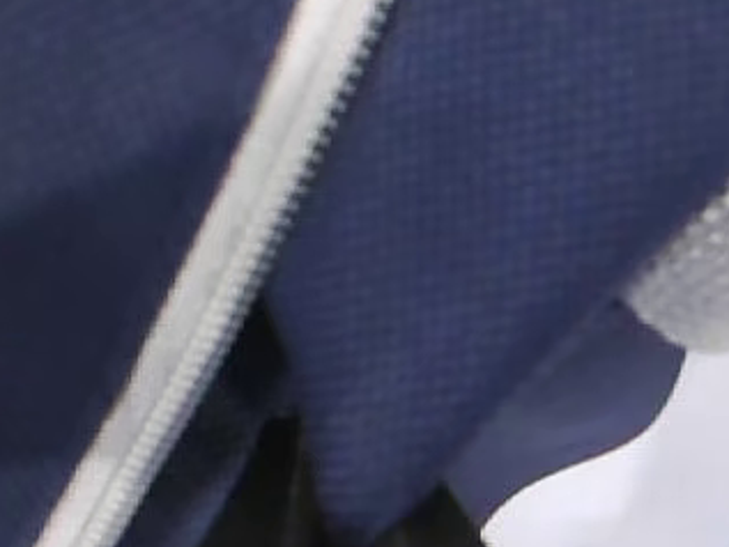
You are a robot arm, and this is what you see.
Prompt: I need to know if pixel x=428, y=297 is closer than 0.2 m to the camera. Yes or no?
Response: Yes.

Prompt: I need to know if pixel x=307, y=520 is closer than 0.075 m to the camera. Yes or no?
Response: No.

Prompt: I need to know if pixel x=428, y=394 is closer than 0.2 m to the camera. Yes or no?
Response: Yes.

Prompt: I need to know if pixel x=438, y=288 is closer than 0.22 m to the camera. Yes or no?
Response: Yes.

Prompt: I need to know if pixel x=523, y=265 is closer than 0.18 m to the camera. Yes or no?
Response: Yes.

